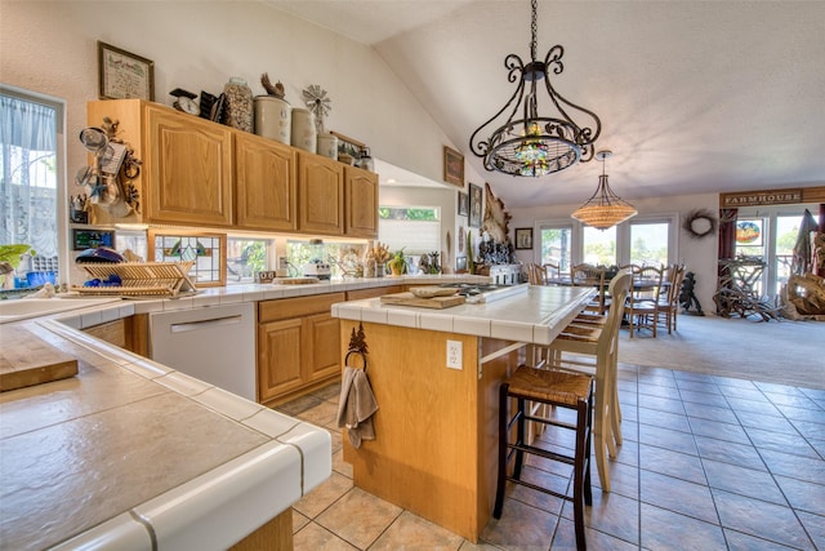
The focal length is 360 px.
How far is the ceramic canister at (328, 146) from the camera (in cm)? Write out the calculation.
Edges: (329, 132), (329, 158)
Physical size ≈ 23.6 cm
Size in pixels = 158 − 132 = 26 px
Distance = focal length × physical size / size in pixels = 360 × 23.6 / 26 = 326.8 cm
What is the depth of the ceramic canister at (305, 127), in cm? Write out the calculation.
Edges: (304, 108), (304, 150)
Physical size ≈ 36.5 cm
Size in pixels = 150 − 108 = 42 px
Distance = focal length × physical size / size in pixels = 360 × 36.5 / 42 = 312.9 cm
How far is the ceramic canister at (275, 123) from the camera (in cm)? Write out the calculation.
Edges: (272, 96), (272, 140)
Physical size ≈ 34.5 cm
Size in pixels = 140 − 96 = 44 px
Distance = focal length × physical size / size in pixels = 360 × 34.5 / 44 = 282.3 cm
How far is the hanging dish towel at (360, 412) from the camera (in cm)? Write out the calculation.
Edges: (362, 368), (353, 446)
Physical size ≈ 37.4 cm
Size in pixels = √((362 − 353)² + (446 − 368)²) = 79 px
Distance = focal length × physical size / size in pixels = 360 × 37.4 / 79 = 170.4 cm
